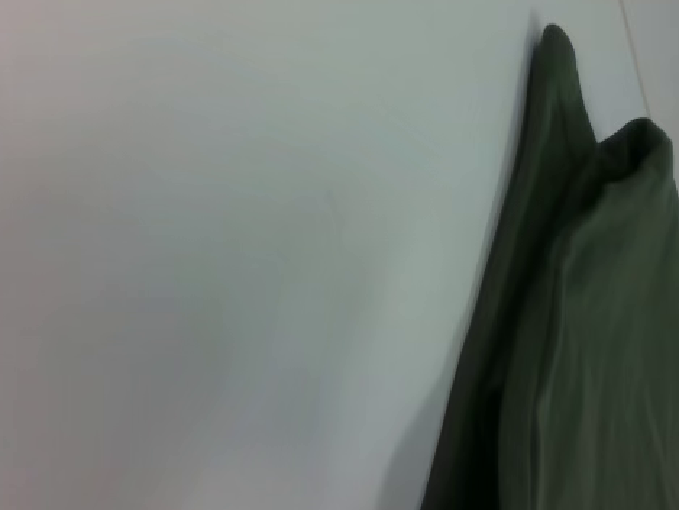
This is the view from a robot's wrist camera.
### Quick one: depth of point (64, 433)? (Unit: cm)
13.1 centimeters.

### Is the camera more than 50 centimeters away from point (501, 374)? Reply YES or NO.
NO.

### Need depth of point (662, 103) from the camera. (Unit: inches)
18.5 inches.

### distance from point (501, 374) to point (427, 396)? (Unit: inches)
1.7 inches.

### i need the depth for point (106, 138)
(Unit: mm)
142 millimeters.

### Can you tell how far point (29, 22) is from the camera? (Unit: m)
0.131 meters.

